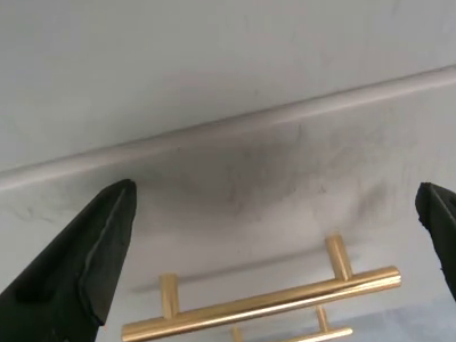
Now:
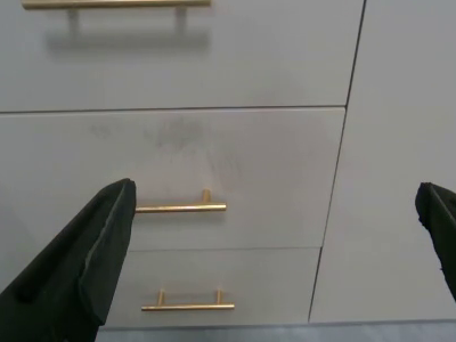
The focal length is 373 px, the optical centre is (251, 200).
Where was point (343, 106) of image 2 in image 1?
out of view
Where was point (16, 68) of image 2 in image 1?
out of view
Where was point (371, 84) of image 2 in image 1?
out of view
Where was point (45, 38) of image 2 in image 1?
out of view
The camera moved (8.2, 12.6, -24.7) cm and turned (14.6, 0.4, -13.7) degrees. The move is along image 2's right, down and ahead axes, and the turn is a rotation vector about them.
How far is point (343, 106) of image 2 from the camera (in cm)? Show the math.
Match in image 1: out of view, so can't triangulate
Depth ≈ 42.2 cm
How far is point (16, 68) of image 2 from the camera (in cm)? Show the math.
Match in image 1: out of view, so can't triangulate
Depth ≈ 36.3 cm
